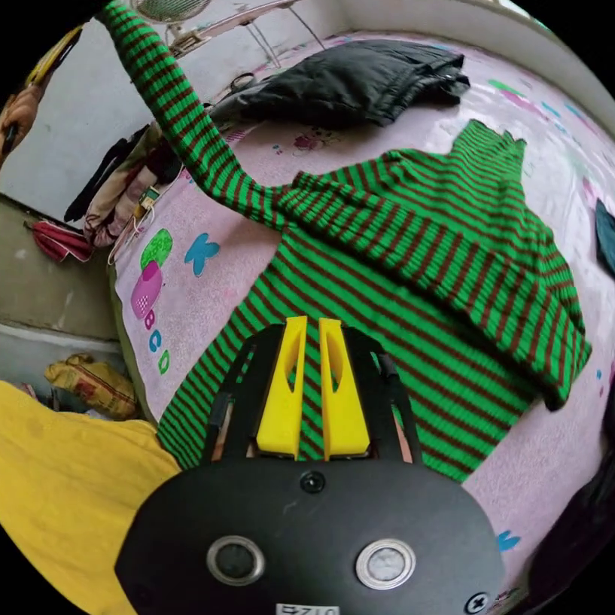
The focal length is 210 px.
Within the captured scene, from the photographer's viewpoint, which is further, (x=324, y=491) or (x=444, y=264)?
(x=444, y=264)

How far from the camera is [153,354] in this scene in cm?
34.5

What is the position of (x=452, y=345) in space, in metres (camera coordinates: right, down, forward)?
(0.147, 0.037, 0.182)

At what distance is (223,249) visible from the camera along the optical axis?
1.116ft

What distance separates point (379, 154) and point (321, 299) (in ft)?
0.866

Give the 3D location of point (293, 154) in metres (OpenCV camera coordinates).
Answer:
(-0.027, -0.296, 0.351)

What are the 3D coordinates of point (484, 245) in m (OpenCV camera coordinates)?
(0.202, -0.073, 0.188)

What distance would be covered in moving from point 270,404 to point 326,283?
7.66 inches

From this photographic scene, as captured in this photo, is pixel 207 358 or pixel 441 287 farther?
pixel 207 358

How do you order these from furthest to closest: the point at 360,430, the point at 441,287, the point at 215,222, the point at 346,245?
the point at 215,222
the point at 346,245
the point at 441,287
the point at 360,430

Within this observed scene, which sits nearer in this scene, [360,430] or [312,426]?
[360,430]

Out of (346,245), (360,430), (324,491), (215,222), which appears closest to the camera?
(324,491)

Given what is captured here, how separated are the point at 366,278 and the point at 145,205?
699 mm

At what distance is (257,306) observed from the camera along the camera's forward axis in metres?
0.272

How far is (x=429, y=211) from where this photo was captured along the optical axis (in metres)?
0.229

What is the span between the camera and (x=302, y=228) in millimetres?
283

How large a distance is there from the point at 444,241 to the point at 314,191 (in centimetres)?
18.9

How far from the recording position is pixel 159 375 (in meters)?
0.324

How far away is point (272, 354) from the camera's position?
91mm

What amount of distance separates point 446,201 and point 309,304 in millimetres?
221

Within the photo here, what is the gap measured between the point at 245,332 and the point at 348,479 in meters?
0.245

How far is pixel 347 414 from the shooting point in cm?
6.6

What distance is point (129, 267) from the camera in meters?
0.478
